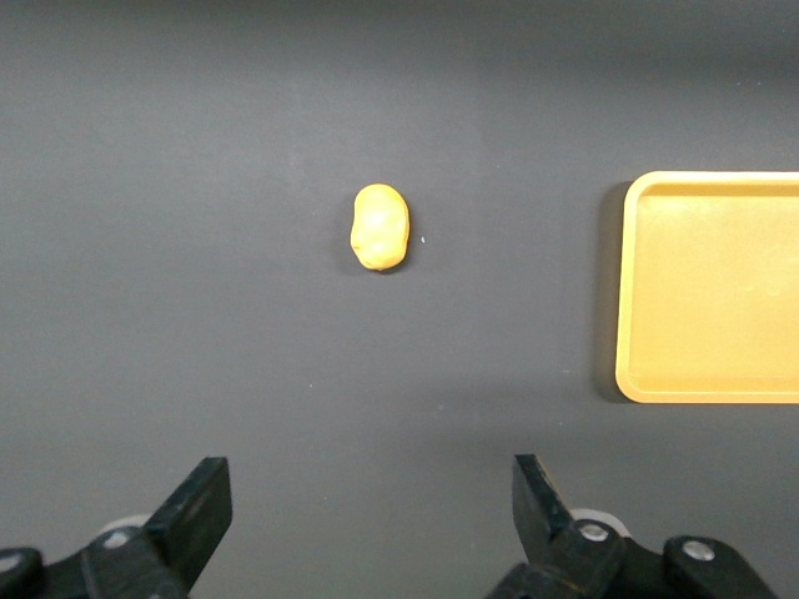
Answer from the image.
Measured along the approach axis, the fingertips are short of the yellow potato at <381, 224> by 36 centimetres.
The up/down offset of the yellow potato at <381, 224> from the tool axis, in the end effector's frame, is 12 centimetres up.
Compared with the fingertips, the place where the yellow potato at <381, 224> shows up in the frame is higher.
